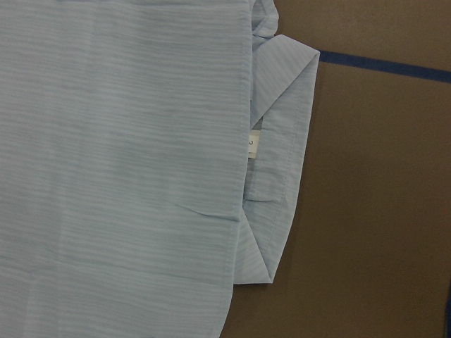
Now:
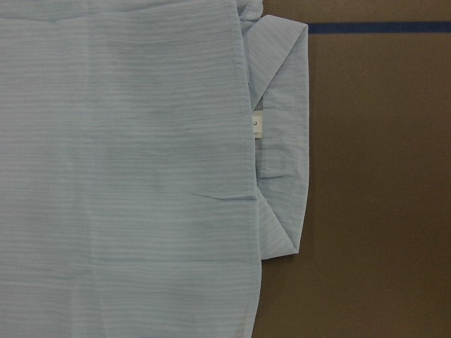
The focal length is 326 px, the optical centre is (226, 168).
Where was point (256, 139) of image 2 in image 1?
[249, 159]
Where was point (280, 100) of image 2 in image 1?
[280, 123]
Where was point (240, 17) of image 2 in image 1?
[253, 32]
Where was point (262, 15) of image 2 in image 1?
[275, 34]
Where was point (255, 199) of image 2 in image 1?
[238, 221]
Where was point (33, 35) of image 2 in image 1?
[36, 12]
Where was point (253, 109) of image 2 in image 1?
[251, 128]
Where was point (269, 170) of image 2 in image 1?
[257, 193]
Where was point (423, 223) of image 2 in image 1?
[403, 272]
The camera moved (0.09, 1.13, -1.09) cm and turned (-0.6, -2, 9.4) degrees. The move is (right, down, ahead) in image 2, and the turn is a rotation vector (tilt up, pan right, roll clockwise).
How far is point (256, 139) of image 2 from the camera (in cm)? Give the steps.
In image 1: (249, 159)
Lens distortion: small
Corrected for the turn = (249, 159) rotated by (0.6, 2, -9.4) degrees = (258, 151)
Shift in y = 151 − 139 = 12 px
Pixels from centre = 151 − 168 = -17 px
Depth = (focal length × move down − pixels from centre × move ahead) ÷ shift = (326 × 1.13 − (-17) × (-1.09)) ÷ 12 = (368.38 − 18.53) ÷ 12 = 349.85 ÷ 12 = 29.2 cm
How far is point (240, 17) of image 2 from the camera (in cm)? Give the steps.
In image 1: (253, 32)
Lens distortion: small
Corrected for the turn = (253, 32) rotated by (0.6, 2, -9.4) degrees = (242, 24)
Shift in y = 24 − 17 = 7 px, too small to triangulate
Depth by eye ≈ 29.5 cm
